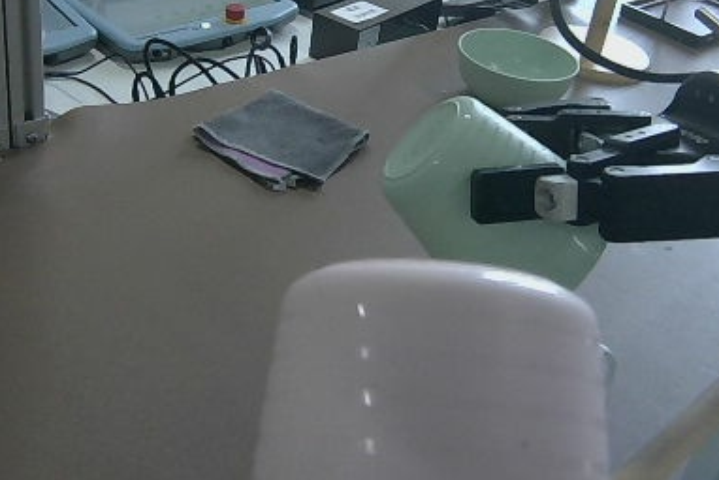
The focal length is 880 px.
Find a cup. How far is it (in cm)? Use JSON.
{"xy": [433, 422], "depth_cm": 12.8}
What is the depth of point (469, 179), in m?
0.38
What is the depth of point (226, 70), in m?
1.09
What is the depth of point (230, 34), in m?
1.22
